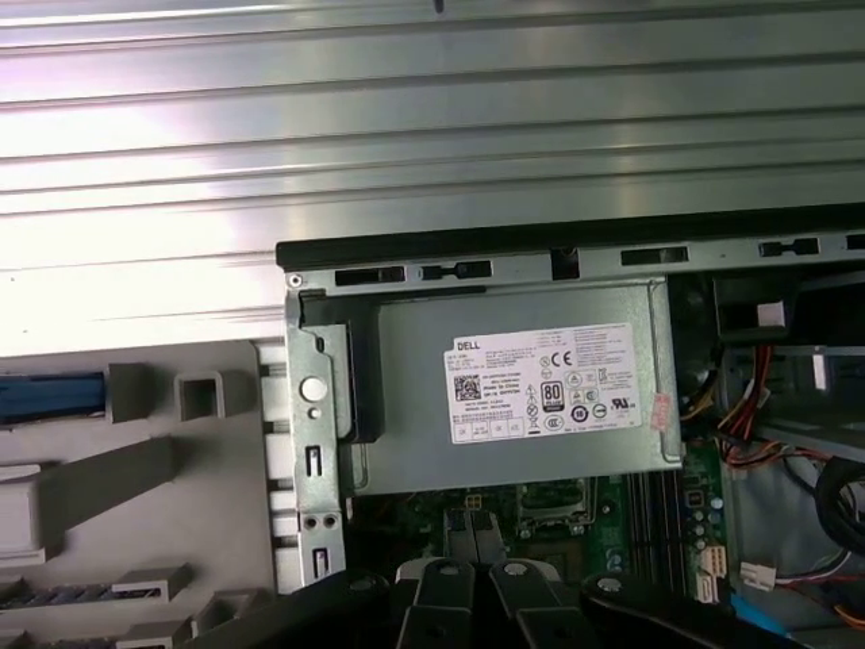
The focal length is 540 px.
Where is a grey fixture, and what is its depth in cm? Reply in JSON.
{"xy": [134, 467], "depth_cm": 31.6}
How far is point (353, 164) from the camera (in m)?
0.38
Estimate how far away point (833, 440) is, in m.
0.28
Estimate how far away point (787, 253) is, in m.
0.21
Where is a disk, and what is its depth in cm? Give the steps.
Position in the image: (47, 396)
Endpoints: (51, 377), (53, 419)
Apparent size = √((53 - 51)² + (419 - 377)²) = 42 px
True size ≈ 2.3 cm
Depth = focal length × true size / apparent size = 540 × 2.3 / 42 = 29.6 cm
